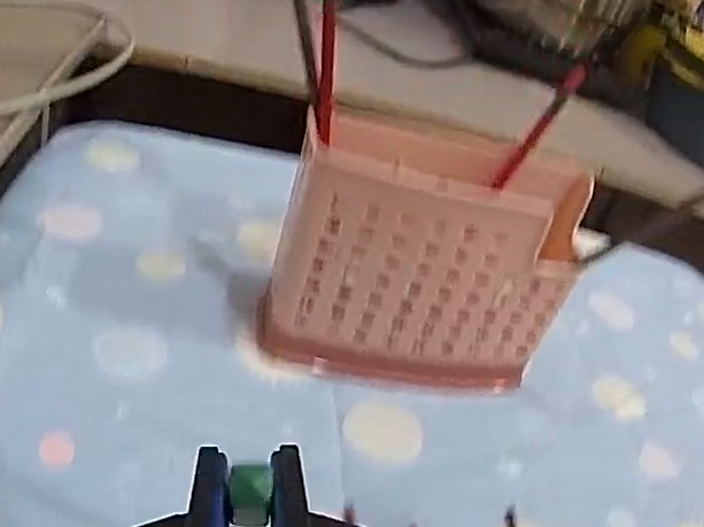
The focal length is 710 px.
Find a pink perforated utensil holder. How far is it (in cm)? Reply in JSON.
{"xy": [420, 276], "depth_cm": 39.5}
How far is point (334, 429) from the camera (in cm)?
40.8
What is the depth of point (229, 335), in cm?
45.0
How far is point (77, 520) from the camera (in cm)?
33.0
